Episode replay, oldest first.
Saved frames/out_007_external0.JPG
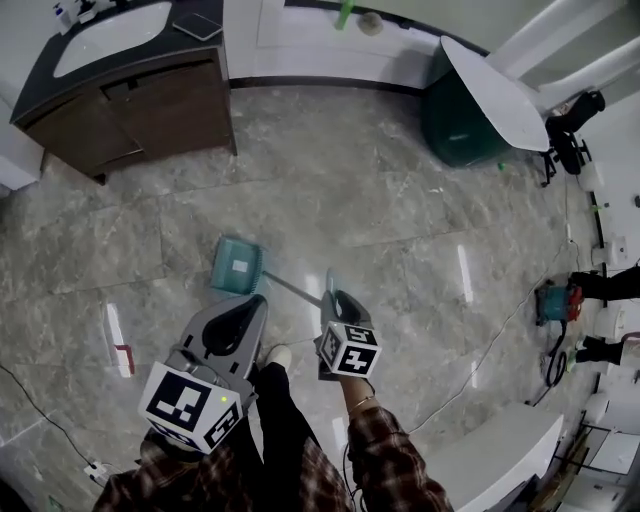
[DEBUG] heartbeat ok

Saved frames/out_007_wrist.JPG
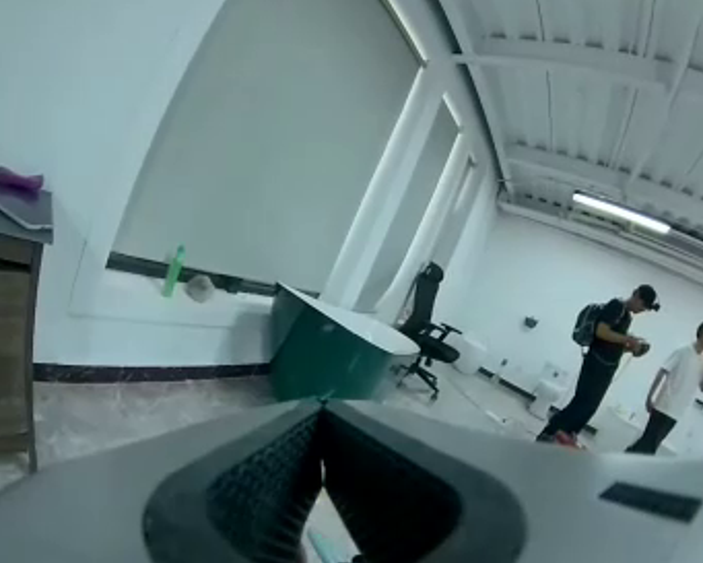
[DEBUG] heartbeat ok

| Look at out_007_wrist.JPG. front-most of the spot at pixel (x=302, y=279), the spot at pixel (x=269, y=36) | The spot at pixel (x=269, y=36) |
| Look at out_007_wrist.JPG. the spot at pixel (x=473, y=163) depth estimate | 3.67 m |
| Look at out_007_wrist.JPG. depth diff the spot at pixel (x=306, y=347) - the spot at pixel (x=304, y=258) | -0.66 m |
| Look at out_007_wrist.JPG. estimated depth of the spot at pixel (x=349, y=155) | 2.00 m |
